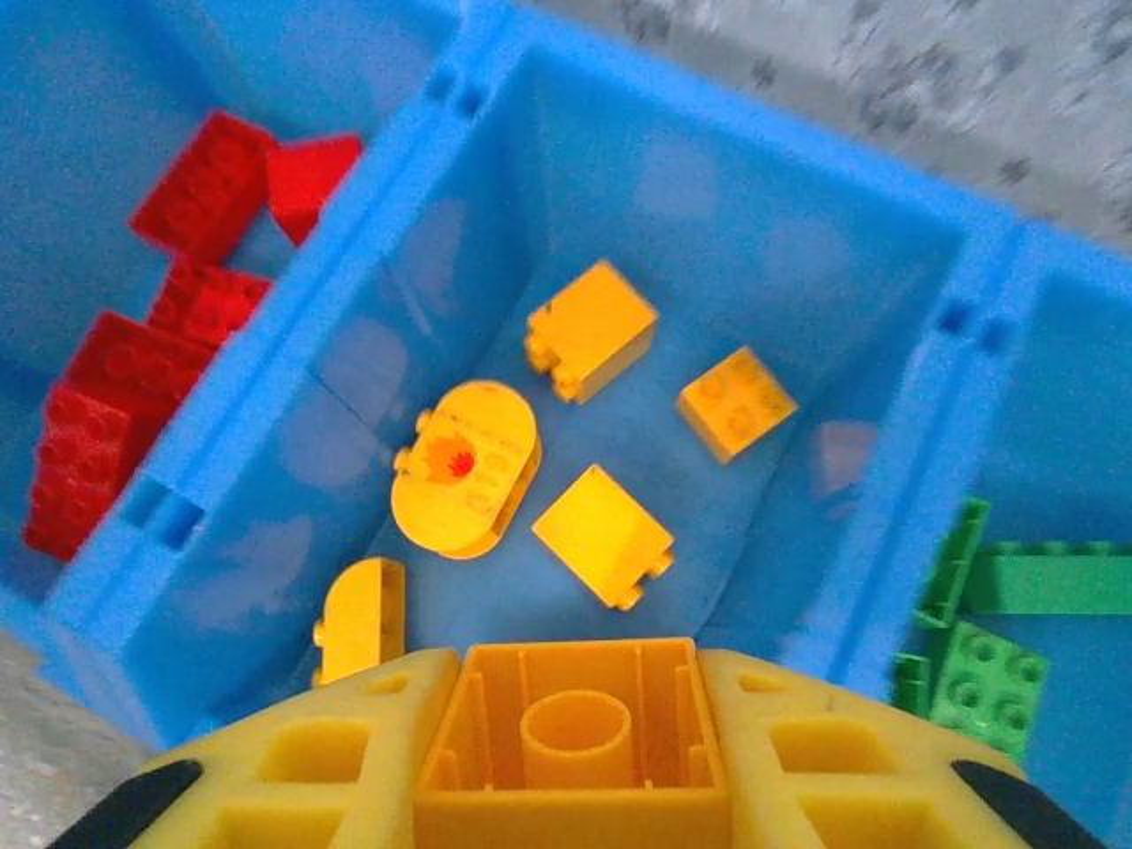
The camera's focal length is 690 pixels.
1. Would 'it's to the right of the green brick seen at column 987, row 690' be a correct hint for locating the small red plastic brick seen at column 206, row 202 in this photo?
No
2. If this image had been mistakenly mirrored left-to-right, on which side of the small red plastic brick seen at column 206, row 202 would the green brick seen at column 987, row 690 appear, right or left?
Left
